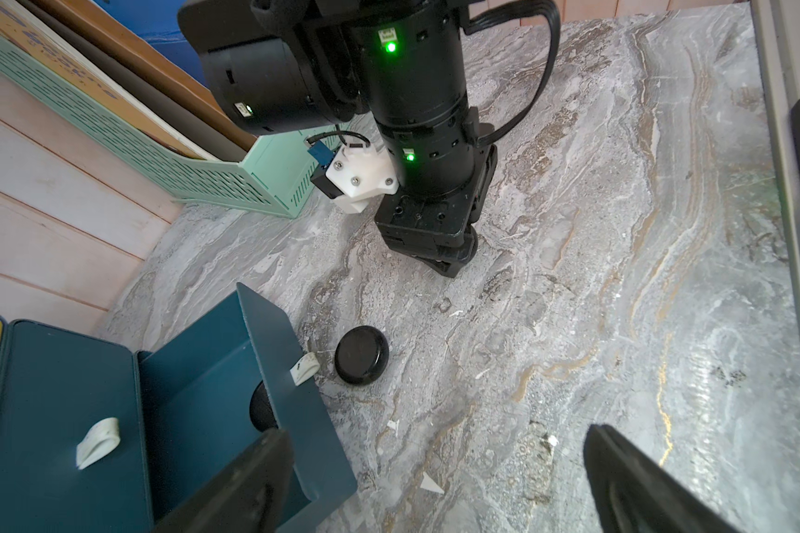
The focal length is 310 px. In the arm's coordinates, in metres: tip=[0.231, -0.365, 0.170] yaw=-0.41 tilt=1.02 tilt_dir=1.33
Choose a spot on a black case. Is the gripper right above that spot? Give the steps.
Black case: at (361, 355)
Going straight down, the gripper lands at: (497, 448)
Offset right in the picture ~ -0.104 m
Offset up in the picture ~ 0.065 m
Picture right, in the arm's axes = (cos(yaw), sin(yaw)) = (cos(-0.41), sin(-0.41)) = (0.917, -0.399)
Picture up, in the arm's axes = (-sin(yaw), cos(yaw)) = (0.399, 0.917)
Move = offset right * picture right + offset up * picture up = -0.104 * (0.917, -0.399) + 0.065 * (0.399, 0.917) = (-0.069, 0.101) m
Target = tip + move = (0.231, -0.365) + (-0.069, 0.101) = (0.162, -0.264) m
Distance to move = sqrt((-0.069)**2 + 0.101**2) = 0.122 m
Lined up (within 0.02 m)? 0.122 >= 0.02, so no
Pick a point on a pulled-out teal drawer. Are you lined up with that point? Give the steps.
Pulled-out teal drawer: at (203, 386)
Going straight down, the gripper lands at: (497, 448)
Offset right in the picture ~ -0.278 m
Offset up in the picture ~ 0.053 m
Picture right, in the arm's axes = (cos(yaw), sin(yaw)) = (cos(-0.41), sin(-0.41)) = (0.917, -0.399)
Picture up, in the arm's axes = (-sin(yaw), cos(yaw)) = (0.399, 0.917)
Move = offset right * picture right + offset up * picture up = -0.278 * (0.917, -0.399) + 0.053 * (0.399, 0.917) = (-0.234, 0.160) m
Target = tip + move = (0.231, -0.365) + (-0.234, 0.160) = (-0.003, -0.205) m
Distance to move = sqrt((-0.234)**2 + 0.160**2) = 0.283 m
Lined up (within 0.02 m)? 0.283 >= 0.02, so no
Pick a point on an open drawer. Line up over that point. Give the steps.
Open drawer: at (281, 342)
Going straight down, the gripper lands at: (497, 448)
Offset right in the picture ~ -0.175 m
Offset up in the picture ~ 0.077 m
Picture right, in the arm's axes = (cos(yaw), sin(yaw)) = (cos(-0.41), sin(-0.41)) = (0.917, -0.399)
Picture up, in the arm's axes = (-sin(yaw), cos(yaw)) = (0.399, 0.917)
Move = offset right * picture right + offset up * picture up = -0.175 * (0.917, -0.399) + 0.077 * (0.399, 0.917) = (-0.130, 0.140) m
Target = tip + move = (0.231, -0.365) + (-0.130, 0.140) = (0.101, -0.225) m
Distance to move = sqrt((-0.130)**2 + 0.140**2) = 0.191 m
Lined up to begin with (within 0.02 m)? 0.191 >= 0.02, so no
